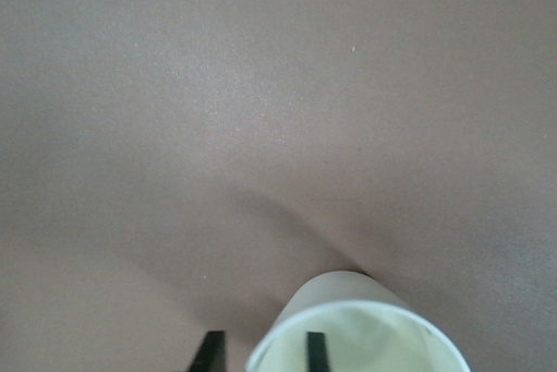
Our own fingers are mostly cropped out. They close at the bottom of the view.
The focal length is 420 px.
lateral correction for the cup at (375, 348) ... right
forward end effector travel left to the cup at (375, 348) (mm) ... 51
